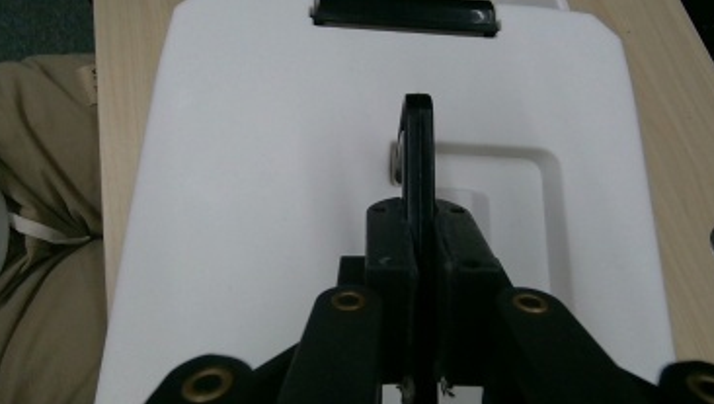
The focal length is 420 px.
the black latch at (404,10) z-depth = 159 mm.
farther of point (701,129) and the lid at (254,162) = Point (701,129).
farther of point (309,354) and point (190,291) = Point (190,291).
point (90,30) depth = 1090 mm.
